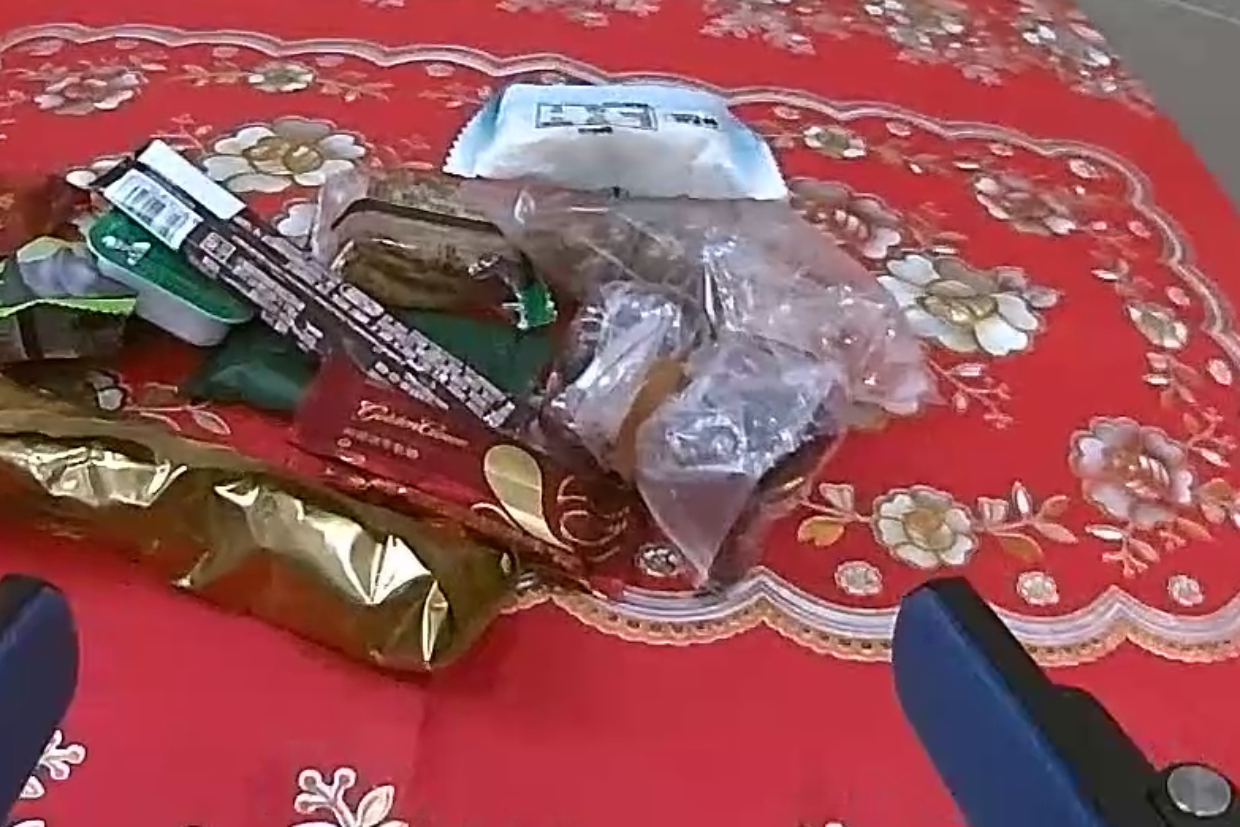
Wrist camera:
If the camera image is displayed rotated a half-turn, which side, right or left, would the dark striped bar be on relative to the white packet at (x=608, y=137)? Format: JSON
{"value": "right"}
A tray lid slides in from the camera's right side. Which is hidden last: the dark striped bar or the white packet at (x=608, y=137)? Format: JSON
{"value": "the dark striped bar"}
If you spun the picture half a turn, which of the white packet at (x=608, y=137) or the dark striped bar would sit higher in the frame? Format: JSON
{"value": "the dark striped bar"}
